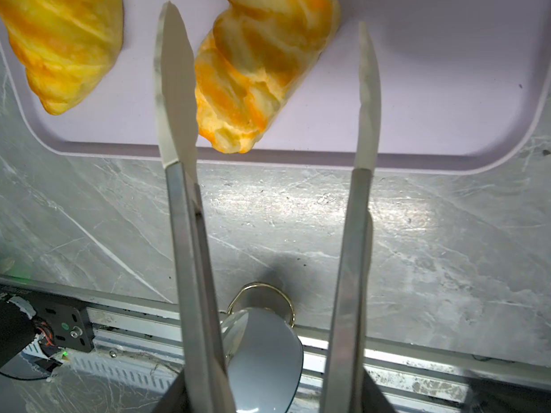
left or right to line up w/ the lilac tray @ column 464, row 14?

right

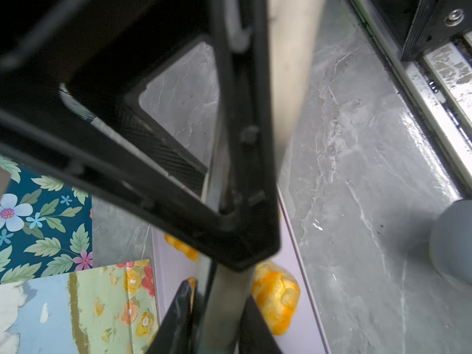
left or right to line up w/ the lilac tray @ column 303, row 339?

right

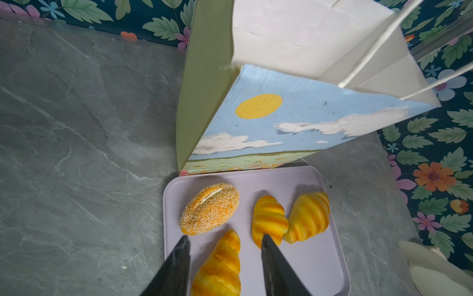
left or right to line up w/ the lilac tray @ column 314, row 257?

right

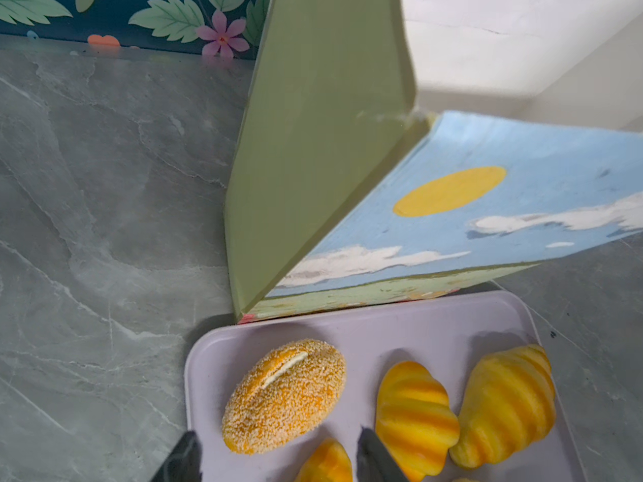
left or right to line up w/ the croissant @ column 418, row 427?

right

